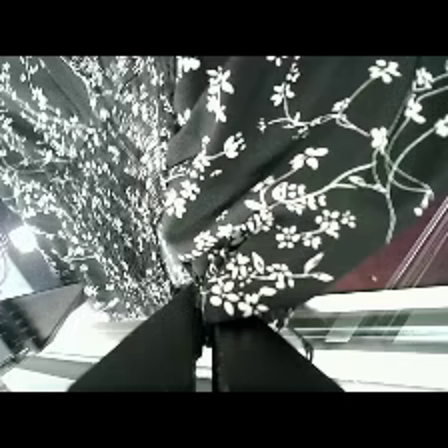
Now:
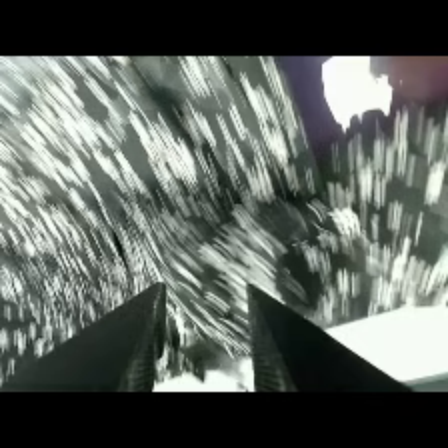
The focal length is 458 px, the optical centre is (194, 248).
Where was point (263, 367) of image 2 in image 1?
on the gripper
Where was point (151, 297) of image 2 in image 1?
on the gripper
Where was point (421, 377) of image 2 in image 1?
out of view
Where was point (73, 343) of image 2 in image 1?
on the gripper
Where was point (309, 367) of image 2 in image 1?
on the gripper
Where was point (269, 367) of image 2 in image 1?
on the gripper
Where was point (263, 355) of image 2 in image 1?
on the gripper
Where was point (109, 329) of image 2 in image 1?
on the gripper
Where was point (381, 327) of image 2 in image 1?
out of view
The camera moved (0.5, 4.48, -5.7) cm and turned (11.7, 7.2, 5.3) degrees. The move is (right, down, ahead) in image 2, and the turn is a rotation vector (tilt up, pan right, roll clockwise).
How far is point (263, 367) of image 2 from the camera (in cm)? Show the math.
In image 1: it moves with the camera, so can't triangulate
Estimated depth ~ 14.1 cm
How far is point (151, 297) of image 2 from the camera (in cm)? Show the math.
In image 1: it moves with the camera, so can't triangulate
Estimated depth ~ 14.1 cm
